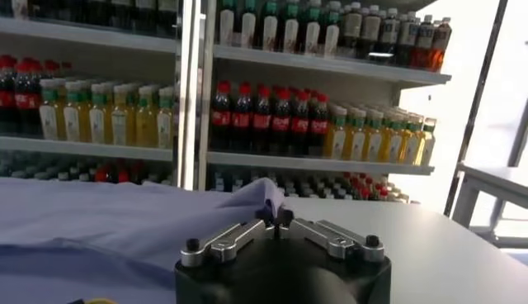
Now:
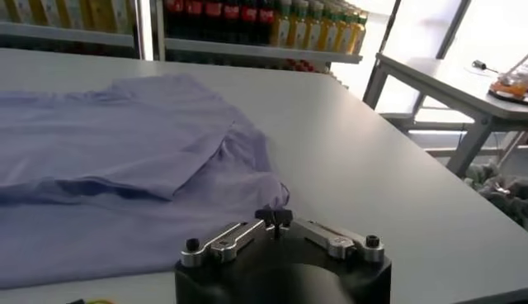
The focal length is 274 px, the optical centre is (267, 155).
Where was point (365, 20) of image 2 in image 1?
[432, 127]
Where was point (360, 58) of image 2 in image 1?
[431, 169]
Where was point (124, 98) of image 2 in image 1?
[113, 280]
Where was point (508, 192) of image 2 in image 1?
out of view
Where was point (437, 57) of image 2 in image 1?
[509, 165]
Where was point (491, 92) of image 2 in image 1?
out of view
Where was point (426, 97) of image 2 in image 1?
[506, 205]
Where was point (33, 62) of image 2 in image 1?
[16, 201]
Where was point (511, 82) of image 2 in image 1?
out of view
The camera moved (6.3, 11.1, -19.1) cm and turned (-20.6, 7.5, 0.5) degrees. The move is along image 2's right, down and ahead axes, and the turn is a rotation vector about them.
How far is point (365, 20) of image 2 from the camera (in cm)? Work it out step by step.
Same point in image 1: (432, 127)
Lens distortion: small
Corrected for the turn = (432, 127) rotated by (20.6, -7.5, -0.5) degrees = (400, 23)
Shift in x = 400 - 365 = 35 px
Pixels from centre = 400 - 267 = 133 px
Depth = (focal length * move right - pixels from centre * move ahead) / shift = (274 * 6.3 - 133 * (-19.1)) / 35 = (1726.2 - (-2540.3)) / 35 = 4266.5 / 35 = 121.9 cm
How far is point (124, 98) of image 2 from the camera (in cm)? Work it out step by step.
Same point in image 1: (113, 280)
Lens distortion: small
Corrected for the turn = (113, 280) rotated by (20.6, -7.5, -0.5) degrees = (80, 180)
Shift in y = 180 - 98 = 82 px
Pixels from centre = 180 - 155 = 25 px
Depth = (focal length * move down - pixels from centre * move ahead) / shift = (274 * 11.1 - 25 * (-19.1)) / 82 = (3041.4 - (-477.5)) / 82 = 3518.9 / 82 = 42.9 cm
